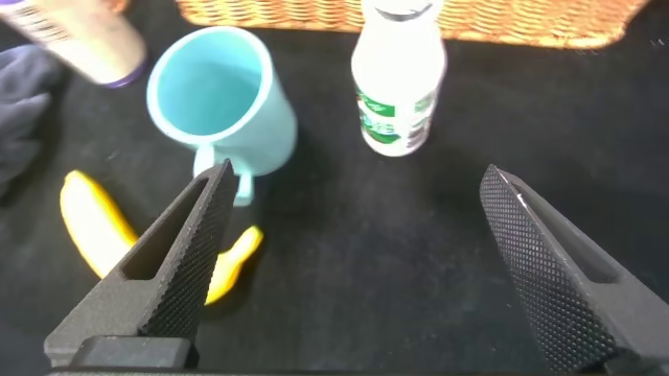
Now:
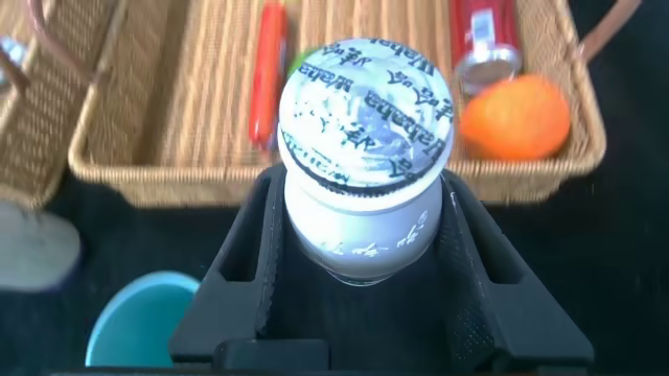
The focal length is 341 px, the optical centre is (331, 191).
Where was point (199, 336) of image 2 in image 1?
on the gripper
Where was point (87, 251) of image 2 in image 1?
[149, 59]
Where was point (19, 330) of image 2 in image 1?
[91, 116]
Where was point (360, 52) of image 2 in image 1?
out of view
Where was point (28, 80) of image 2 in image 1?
out of view
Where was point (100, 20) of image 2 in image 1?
out of view
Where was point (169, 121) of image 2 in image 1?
out of view
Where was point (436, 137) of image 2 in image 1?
out of view
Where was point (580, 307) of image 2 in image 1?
[619, 148]
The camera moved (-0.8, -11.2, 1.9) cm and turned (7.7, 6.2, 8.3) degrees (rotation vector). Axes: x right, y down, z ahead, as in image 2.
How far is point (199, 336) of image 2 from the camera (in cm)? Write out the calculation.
In image 1: it moves with the camera, so can't triangulate
Depth ≈ 7.0 cm
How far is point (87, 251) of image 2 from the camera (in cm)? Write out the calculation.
In image 1: (149, 59)
Lens distortion: small
With the camera's turn undone = (149, 59) rotated by (-7.7, -6.2, -8.3) degrees = (92, 133)
Shift in y = 133 - 251 = -118 px
Pixels from centre = 133 - 191 = -58 px
Depth = (focal length * move down - pixels from centre * move ahead) / shift = (341 * (-11.2) - (-58) * 1.9) / (-118) = (-3819.2 - (-110.2)) / (-118) = -3709 / (-118) = 31.4 cm
